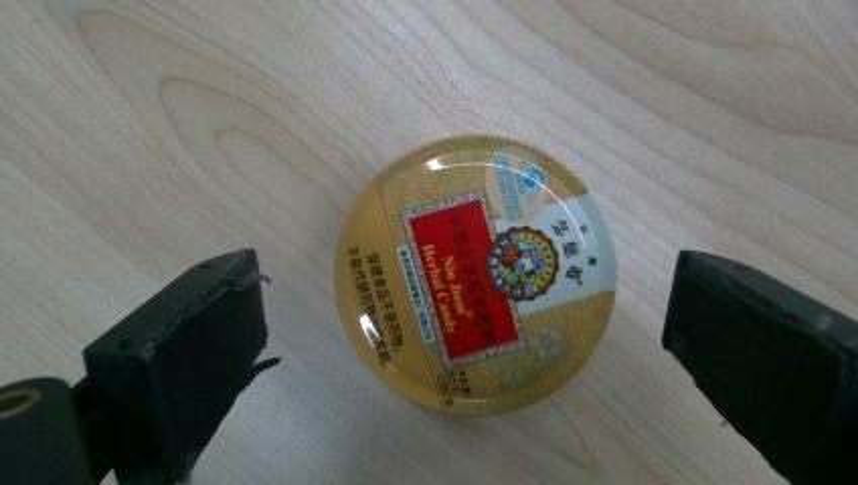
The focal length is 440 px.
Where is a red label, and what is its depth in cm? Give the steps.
Location: (452, 233)
Opposite edges: (444, 208), (484, 350)
Apparent span = √((484 − 444)² + (350 − 208)²) = 148 px
True span ≈ 3.6 cm
Depth = focal length × true span ÷ apparent span = 440 × 3.6 ÷ 148 = 10.7 cm
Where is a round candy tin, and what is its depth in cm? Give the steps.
Location: (478, 263)
Opposite edges: (336, 274), (614, 274)
Apparent span = 614 − 336 = 278 px
True span ≈ 6.8 cm
Depth = focal length × true span ÷ apparent span = 440 × 6.8 ÷ 278 = 10.8 cm
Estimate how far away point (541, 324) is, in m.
0.11
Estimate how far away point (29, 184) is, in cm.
12.5
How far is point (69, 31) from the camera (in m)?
0.12
